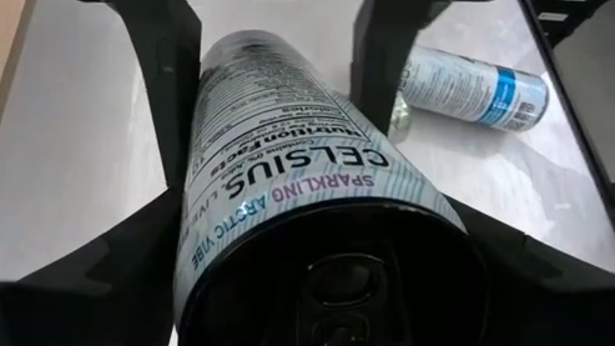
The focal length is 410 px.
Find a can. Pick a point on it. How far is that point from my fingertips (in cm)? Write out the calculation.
Where the fingertips would meet: at (293, 201), depth ≈ 11.0 cm
Can: at (467, 89), depth ≈ 35.7 cm
Forward = object depth - fingertip depth = 35.7 - 11.0 = 24.7 cm
Right of the fingertips ≈ 17.8 cm
Down from the fingertips ≈ -5.6 cm
Distance = √(forward² + right² + down²) = √(24.7² + 17.8² + (-5.6)²) = 31.0 cm
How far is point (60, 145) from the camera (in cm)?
34.9
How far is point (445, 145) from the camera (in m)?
0.39
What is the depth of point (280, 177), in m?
0.07
